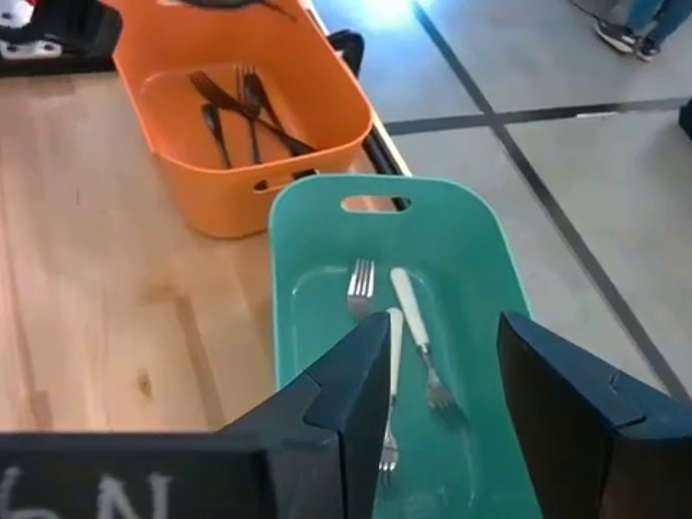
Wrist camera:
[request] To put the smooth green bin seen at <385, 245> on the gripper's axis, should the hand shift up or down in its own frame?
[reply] You'd move down.
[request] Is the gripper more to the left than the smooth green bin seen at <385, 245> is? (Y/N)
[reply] N
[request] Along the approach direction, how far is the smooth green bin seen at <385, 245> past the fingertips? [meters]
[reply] Still 0.331 m.
